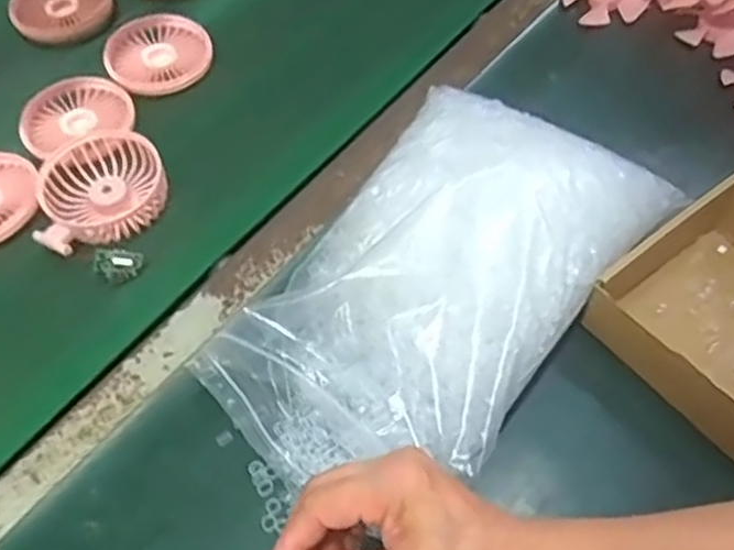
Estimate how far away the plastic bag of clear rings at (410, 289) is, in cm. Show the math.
Opposite edges: (595, 142), (285, 487)
Real span ≈ 28.5 cm
Span in the image = √((595 − 285)² + (487 − 142)²) = 464 px
Focal length ≈ 730 px
Depth = focal length × real span / span in the image = 730 × 28.5 / 464 = 44.8 cm
